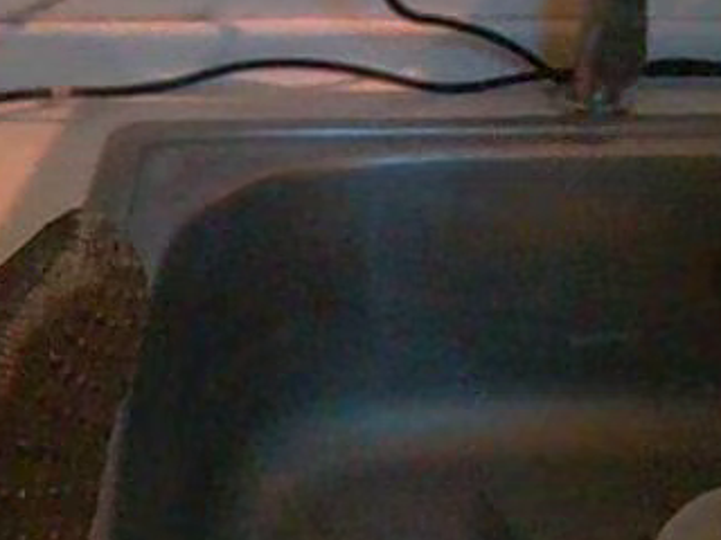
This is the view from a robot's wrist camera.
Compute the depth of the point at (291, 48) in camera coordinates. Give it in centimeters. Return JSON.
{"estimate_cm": 49.8}
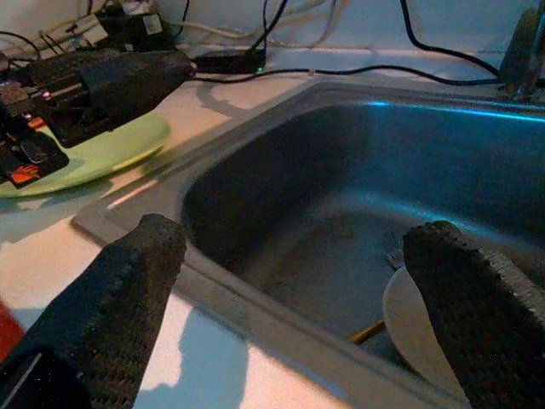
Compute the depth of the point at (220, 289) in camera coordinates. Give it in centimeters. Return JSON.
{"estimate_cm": 21.1}
